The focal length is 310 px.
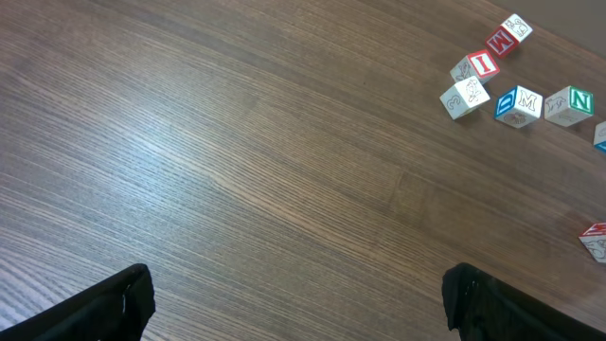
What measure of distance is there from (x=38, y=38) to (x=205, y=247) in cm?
25.4

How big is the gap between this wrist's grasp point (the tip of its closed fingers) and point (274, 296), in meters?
0.176

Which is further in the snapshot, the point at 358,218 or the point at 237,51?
the point at 237,51

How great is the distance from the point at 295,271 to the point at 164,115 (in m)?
0.186

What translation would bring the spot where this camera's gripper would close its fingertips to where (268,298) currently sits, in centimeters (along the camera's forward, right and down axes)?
(15.8, -2.8, 7.2)

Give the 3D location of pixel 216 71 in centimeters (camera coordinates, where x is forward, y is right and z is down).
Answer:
(30.7, -8.8, -10.0)

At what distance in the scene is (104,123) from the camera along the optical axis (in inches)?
10.75

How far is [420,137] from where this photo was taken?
0.323m

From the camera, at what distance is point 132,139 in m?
0.273

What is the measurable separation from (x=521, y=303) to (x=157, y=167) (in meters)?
0.271

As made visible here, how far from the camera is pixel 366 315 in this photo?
10.33 inches

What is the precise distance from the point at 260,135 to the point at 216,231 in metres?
0.097

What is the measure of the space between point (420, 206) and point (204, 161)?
21.0 cm

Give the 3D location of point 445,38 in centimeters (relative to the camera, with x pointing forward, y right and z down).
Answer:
(37.0, 17.2, -16.1)

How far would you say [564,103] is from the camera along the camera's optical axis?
33.6 centimetres

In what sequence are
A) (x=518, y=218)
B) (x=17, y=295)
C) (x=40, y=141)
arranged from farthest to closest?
(x=518, y=218)
(x=40, y=141)
(x=17, y=295)

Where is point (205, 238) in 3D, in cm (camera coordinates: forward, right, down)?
(25.9, -8.3, 5.6)

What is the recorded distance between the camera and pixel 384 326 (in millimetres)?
263

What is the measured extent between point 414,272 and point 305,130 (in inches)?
6.60

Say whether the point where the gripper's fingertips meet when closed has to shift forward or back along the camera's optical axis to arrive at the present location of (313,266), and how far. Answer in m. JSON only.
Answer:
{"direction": "forward", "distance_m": 0.172}

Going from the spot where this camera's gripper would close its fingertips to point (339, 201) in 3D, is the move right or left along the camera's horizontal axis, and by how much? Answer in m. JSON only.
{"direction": "right", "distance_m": 0.034}

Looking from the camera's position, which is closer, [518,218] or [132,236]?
[132,236]

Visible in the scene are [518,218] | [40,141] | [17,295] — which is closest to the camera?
[17,295]

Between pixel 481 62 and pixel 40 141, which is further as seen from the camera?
pixel 481 62

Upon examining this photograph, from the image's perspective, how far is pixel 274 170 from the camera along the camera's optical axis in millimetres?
287

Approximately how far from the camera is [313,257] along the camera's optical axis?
270 millimetres

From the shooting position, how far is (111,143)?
0.882 ft
